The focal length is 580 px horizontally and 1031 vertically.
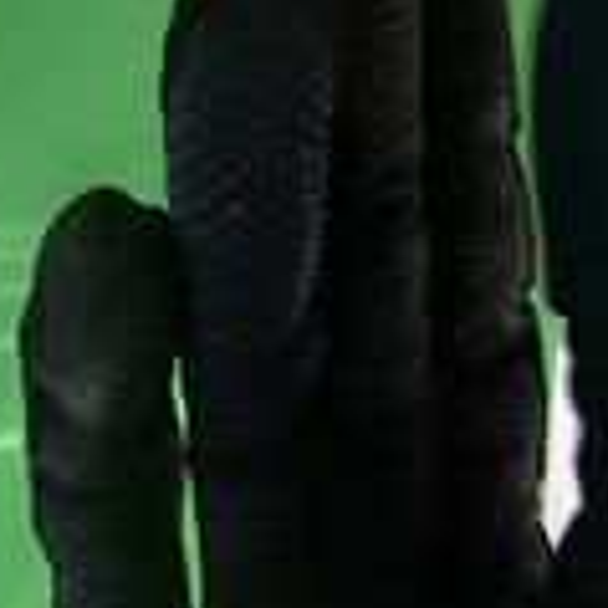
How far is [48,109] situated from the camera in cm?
107.0

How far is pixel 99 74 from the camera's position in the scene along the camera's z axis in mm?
1091

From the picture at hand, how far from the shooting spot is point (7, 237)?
1072 millimetres

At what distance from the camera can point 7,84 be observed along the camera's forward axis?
1.043m

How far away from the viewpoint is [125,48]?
1.099m

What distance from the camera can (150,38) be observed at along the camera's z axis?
1.109 m

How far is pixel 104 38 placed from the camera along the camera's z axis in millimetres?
1086

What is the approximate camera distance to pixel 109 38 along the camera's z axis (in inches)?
42.88

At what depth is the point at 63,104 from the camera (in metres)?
1.079
